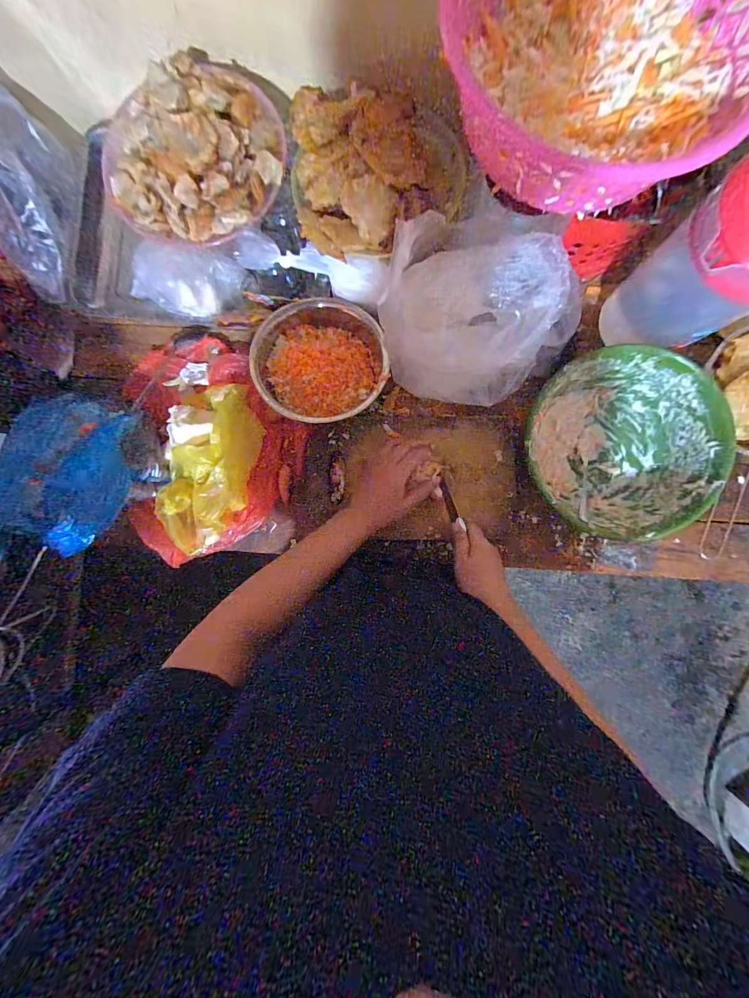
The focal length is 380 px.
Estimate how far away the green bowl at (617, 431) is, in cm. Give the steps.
Opposite edges: (524, 443), (736, 443)
Physical span ≈ 28.4 cm
Span in pixels = 736 − 524 = 212 px
Depth = focal length × physical span ÷ span in pixels = 380 × 28.4 ÷ 212 = 50.9 cm
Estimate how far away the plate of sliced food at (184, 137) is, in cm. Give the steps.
Opposite edges: (184, 50), (184, 246)
Physical span ≈ 22.4 cm
Span in pixels = 246 − 50 = 196 px
Depth = focal length × physical span ÷ span in pixels = 380 × 22.4 ÷ 196 = 43.4 cm
